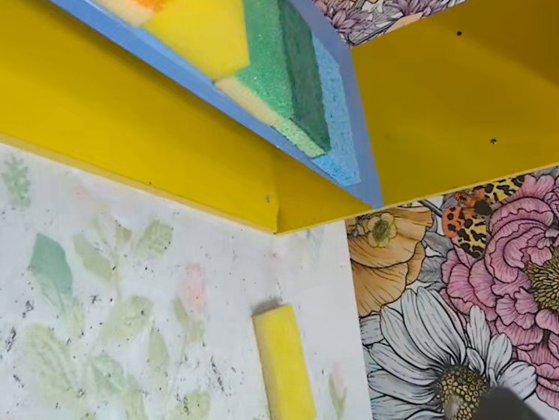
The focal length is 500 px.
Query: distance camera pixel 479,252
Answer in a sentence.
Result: The camera sees pixel 479,252 at a depth of 896 millimeters.
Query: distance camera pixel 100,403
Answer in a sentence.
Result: The camera sees pixel 100,403 at a depth of 357 millimeters.
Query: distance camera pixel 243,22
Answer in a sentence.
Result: The camera sees pixel 243,22 at a depth of 288 millimeters.
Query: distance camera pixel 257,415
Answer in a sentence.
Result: The camera sees pixel 257,415 at a depth of 535 millimeters.
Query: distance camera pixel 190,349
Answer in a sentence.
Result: The camera sees pixel 190,349 at a depth of 458 millimeters.
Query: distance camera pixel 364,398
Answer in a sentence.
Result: The camera sees pixel 364,398 at a depth of 810 millimeters.
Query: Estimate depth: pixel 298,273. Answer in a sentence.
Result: In camera coordinates, pixel 298,273 has a depth of 695 millimeters.
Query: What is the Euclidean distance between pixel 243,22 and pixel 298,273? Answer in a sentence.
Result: The segment joining pixel 243,22 and pixel 298,273 has a length of 447 millimeters.
